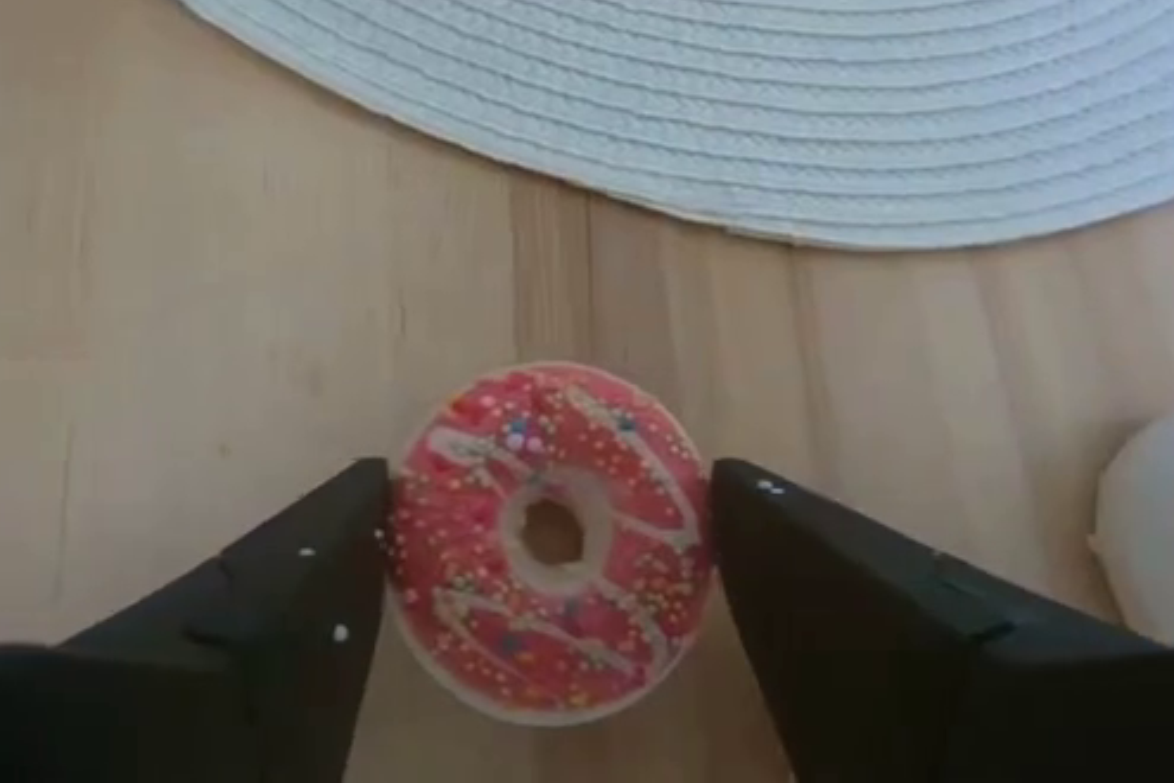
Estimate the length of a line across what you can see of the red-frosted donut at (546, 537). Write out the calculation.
True span ~ 4.6 cm
Opposite edges: (537, 364), (558, 724)
Span in the image = sqrt((558 - 537)**2 + (724 - 364)**2) = 361 px
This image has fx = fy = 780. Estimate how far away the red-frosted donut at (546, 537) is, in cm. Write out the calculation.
Distance = focal length * true span / span in the image = 780 * 4.6 / 361 = 9.9 cm
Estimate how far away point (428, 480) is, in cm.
10.1
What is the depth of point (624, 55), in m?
0.14
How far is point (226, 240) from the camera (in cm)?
12.7
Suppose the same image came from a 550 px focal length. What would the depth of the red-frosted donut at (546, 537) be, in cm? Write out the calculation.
Distance = focal length * true span / span in the image = 550 * 4.6 / 361 = 7.0 cm
